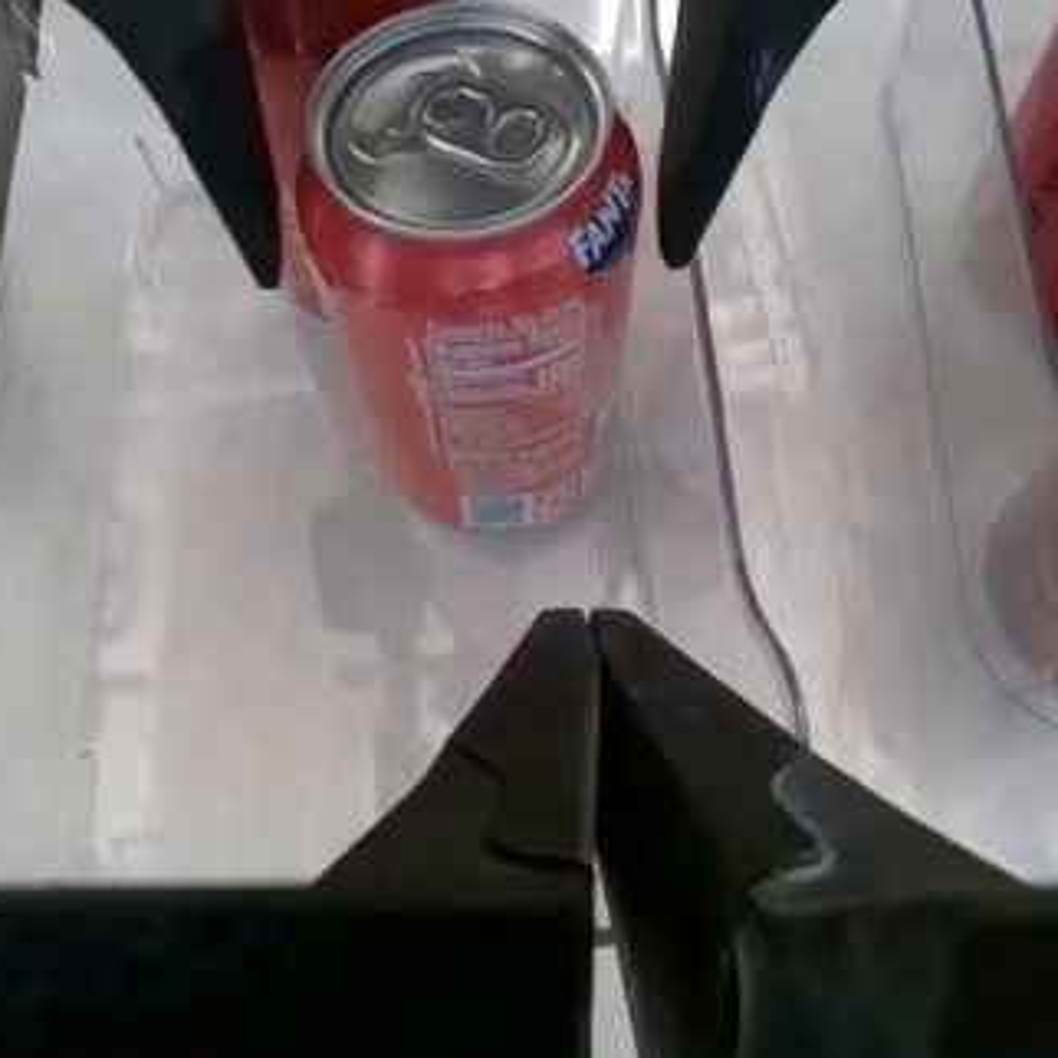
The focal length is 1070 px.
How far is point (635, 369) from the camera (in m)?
0.313
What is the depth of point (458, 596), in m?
0.286
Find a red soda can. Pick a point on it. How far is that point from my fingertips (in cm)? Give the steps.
Where the fingertips would meet: pixel (611, 666), depth: about 10.9 cm
Red soda can: pixel (464, 198), depth: about 18.4 cm
Ahead = object depth - fingertip depth = 18.4 - 10.9 = 7.5 cm
Right of the fingertips: about -1.8 cm
Down from the fingertips: about -6.8 cm
Total distance = sqrt(ahead^2 + right^2 + down^2) = sqrt(7.5^2 + (-1.8)^2 + (-6.8)^2) = 10.3 cm
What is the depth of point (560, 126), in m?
0.189
